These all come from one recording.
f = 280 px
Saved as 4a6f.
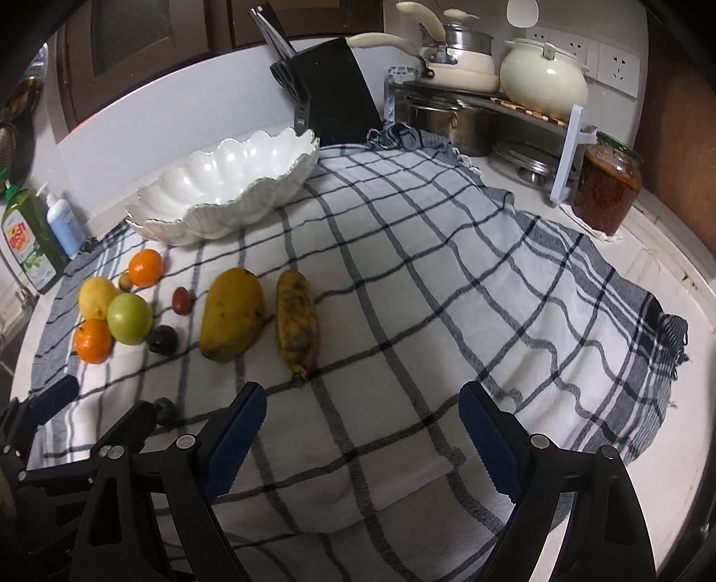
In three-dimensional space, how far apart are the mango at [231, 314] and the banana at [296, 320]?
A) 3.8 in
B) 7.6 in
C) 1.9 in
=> C
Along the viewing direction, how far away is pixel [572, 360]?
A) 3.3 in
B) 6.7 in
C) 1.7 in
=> B
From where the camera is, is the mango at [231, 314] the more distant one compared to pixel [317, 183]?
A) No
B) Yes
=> A
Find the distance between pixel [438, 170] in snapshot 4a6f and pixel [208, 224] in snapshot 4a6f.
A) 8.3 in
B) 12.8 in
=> B
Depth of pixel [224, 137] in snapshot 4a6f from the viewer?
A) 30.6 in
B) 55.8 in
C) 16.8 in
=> C
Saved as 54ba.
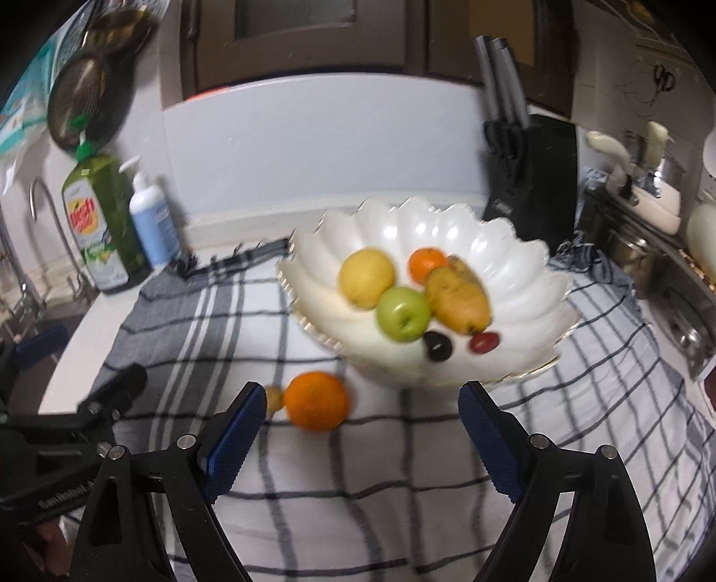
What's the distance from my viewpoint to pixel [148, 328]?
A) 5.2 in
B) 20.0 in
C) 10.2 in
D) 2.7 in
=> C
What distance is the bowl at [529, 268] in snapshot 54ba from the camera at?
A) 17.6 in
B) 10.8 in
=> B
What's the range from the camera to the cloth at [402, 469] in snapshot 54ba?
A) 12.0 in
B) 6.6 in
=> B
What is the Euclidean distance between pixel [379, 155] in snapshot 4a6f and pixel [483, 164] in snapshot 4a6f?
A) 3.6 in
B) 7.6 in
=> B
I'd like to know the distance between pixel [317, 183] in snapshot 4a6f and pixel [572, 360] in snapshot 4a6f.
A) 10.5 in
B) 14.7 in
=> B
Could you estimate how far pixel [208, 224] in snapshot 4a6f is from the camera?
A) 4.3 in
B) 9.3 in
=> B
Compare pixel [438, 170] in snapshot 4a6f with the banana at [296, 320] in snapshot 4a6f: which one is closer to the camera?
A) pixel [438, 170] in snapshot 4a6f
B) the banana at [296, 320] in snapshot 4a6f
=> B
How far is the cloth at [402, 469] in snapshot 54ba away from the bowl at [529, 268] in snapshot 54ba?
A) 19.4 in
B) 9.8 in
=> B
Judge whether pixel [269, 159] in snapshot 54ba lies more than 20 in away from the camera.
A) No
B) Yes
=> A
